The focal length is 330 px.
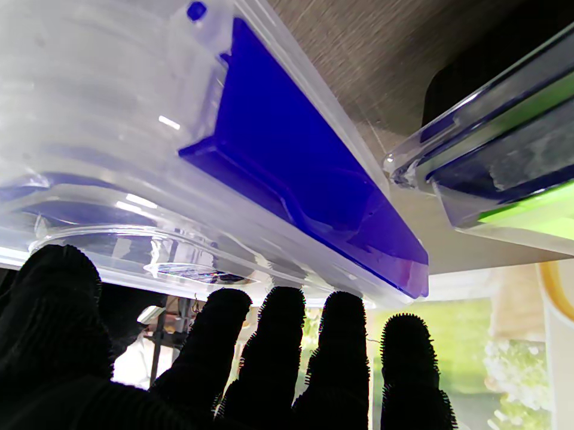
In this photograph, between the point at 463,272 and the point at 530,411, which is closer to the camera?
the point at 530,411

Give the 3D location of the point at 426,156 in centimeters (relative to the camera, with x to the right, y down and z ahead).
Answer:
(3.9, -1.6, 10.0)

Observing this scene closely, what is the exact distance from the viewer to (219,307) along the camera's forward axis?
4.41 inches

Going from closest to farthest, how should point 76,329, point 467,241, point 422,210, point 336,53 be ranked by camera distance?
point 76,329, point 336,53, point 422,210, point 467,241

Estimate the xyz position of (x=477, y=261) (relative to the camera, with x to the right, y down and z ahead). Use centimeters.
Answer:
(20.7, 5.2, 38.8)

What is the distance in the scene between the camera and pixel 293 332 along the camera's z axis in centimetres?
11.1

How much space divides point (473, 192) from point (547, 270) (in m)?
0.342

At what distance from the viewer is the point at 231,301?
0.375ft

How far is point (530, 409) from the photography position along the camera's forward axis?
12.56 inches

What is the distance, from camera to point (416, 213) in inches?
10.52

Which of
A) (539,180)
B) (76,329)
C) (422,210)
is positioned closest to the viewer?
(76,329)

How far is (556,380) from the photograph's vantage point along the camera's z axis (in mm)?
314

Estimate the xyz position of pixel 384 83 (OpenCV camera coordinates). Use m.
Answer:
(0.036, -0.050, 0.132)

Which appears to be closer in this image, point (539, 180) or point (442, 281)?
point (539, 180)

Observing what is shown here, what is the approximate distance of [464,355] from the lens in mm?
388

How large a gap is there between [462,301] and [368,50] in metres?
0.385

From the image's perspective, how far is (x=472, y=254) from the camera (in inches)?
14.40

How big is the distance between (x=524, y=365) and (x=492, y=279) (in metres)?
0.096

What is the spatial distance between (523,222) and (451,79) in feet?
0.170

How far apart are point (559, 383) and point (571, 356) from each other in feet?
0.083

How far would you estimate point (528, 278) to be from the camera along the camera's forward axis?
1.219 ft

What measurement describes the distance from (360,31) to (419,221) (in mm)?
201

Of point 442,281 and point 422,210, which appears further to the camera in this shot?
point 442,281
